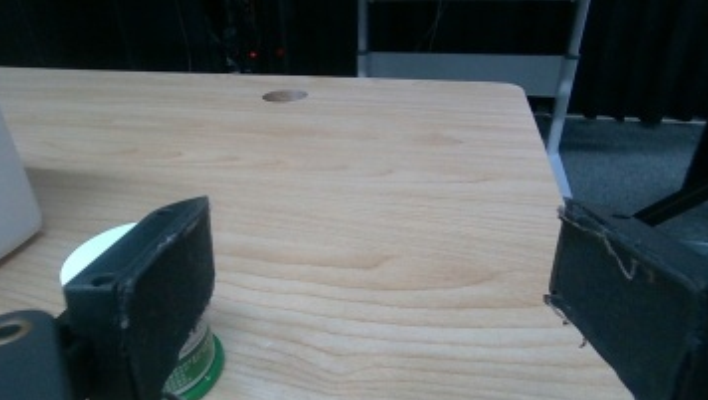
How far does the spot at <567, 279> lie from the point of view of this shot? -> 3.6 inches
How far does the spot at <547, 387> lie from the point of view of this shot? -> 6.1 inches
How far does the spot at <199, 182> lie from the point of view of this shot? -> 11.7 inches
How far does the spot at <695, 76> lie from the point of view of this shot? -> 75.0 inches
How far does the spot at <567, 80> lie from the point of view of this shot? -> 58.0 inches
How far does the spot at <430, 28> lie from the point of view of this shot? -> 72.9 inches
